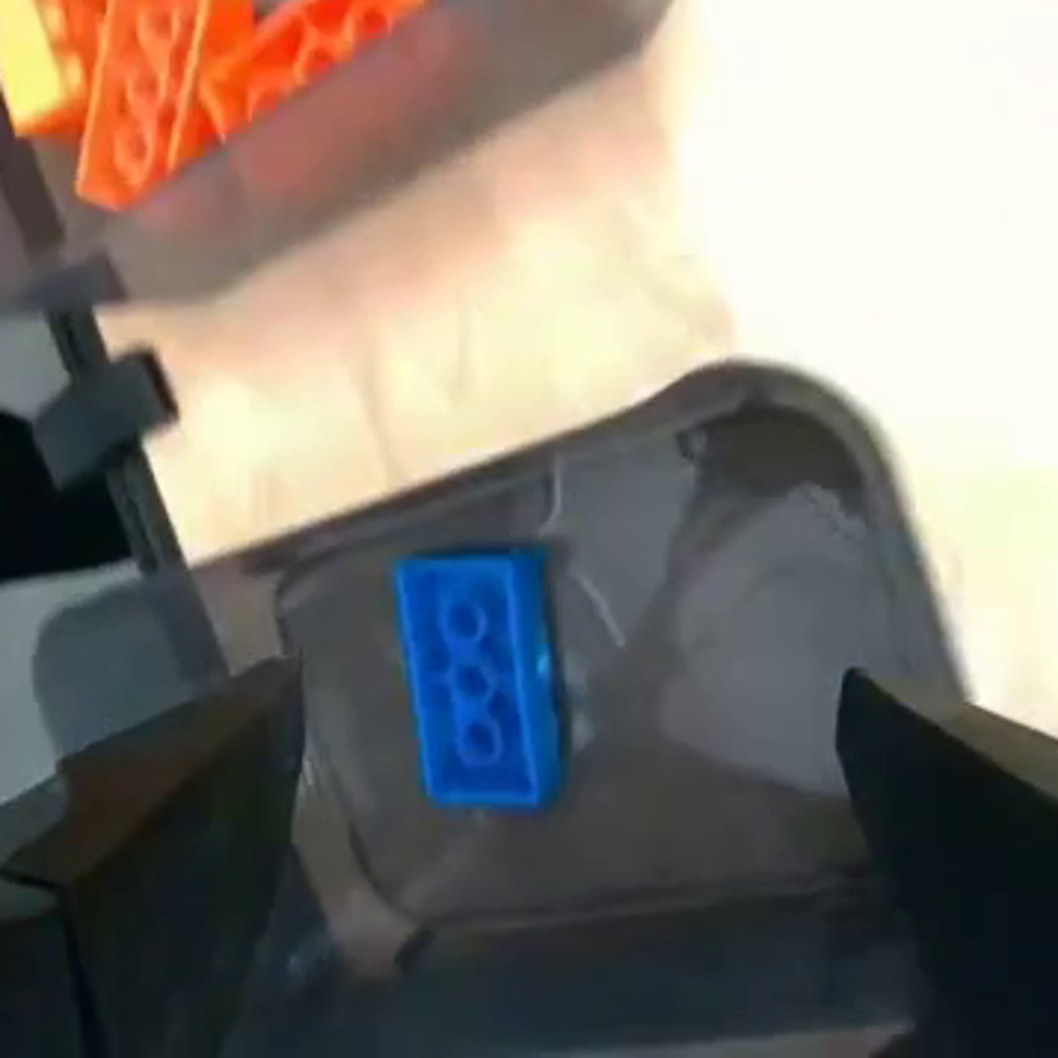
**Question:** Pushing the small blue block near (x=472, y=600) in a straight line until it touches the orange block near (x=143, y=108): which way does the small blue block near (x=472, y=600) travel in the camera's view, right or left?
**Answer:** left

**Question:** In Hebrew reading order, which of the small blue block near (x=472, y=600) or the orange block near (x=143, y=108) would be read first?
**Answer:** the small blue block

